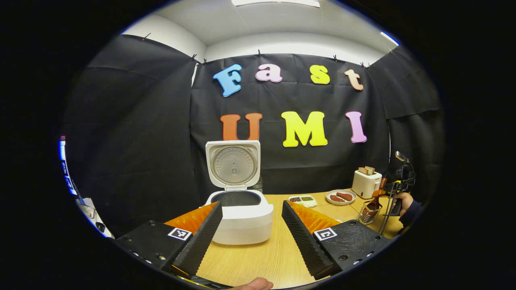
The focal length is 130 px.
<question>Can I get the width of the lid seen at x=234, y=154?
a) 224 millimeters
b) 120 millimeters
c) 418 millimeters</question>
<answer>a</answer>
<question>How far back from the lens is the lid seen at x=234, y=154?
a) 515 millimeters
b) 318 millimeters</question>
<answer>a</answer>
